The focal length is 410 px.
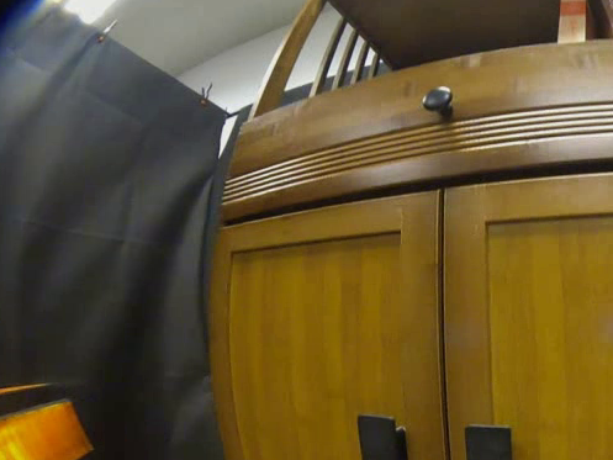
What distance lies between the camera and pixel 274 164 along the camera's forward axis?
0.45m

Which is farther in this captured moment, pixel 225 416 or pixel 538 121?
pixel 225 416

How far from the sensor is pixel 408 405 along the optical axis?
272 mm

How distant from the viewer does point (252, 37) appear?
214.4 centimetres

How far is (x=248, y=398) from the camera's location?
1.327 ft

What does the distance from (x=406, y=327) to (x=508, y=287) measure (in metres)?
0.09

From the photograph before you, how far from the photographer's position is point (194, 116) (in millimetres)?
1272

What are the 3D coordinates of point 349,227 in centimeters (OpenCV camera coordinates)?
(3.8, -0.2, 35.1)

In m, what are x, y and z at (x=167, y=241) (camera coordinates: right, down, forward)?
(-0.435, 0.020, 1.156)

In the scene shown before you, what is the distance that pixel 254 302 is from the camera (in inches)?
16.60

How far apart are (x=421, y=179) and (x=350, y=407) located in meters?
0.23

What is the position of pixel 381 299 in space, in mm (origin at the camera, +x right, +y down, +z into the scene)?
(60, 63, 313)

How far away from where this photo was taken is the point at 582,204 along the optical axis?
22.0 centimetres

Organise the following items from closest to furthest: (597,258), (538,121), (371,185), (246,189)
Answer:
(597,258), (538,121), (371,185), (246,189)

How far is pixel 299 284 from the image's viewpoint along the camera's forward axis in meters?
0.38

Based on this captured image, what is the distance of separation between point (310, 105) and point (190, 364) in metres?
0.91

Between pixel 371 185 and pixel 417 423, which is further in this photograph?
pixel 371 185

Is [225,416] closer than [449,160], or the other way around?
[449,160]

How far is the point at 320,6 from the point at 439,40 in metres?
0.25

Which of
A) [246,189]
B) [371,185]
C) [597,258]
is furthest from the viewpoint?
[246,189]

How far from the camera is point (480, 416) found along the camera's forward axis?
23.1 cm

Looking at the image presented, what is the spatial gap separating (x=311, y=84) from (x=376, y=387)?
108.9cm

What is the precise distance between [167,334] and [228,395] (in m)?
0.73
